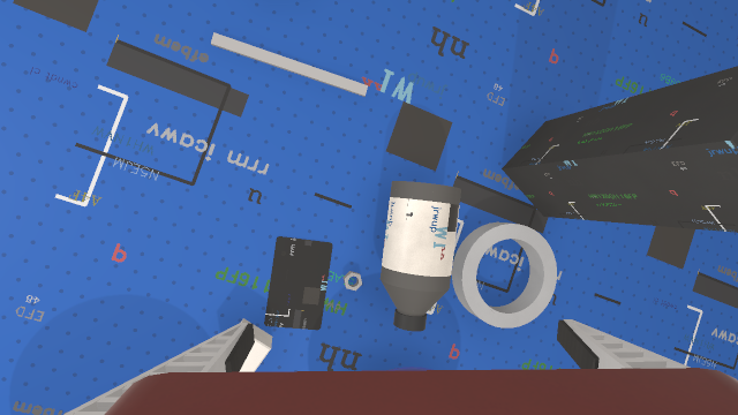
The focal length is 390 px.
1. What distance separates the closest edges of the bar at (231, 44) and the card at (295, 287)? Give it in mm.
~146 millimetres
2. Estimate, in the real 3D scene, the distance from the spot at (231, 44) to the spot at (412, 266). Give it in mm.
~256 millimetres
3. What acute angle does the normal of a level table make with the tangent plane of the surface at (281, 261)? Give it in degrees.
~90 deg
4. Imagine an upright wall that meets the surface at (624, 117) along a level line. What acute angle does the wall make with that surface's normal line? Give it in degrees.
~90 deg
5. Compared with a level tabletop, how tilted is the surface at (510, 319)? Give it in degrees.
~1 deg
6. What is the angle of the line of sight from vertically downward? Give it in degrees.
~12 deg
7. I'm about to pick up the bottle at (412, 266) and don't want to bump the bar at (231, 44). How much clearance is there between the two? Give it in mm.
~88 millimetres
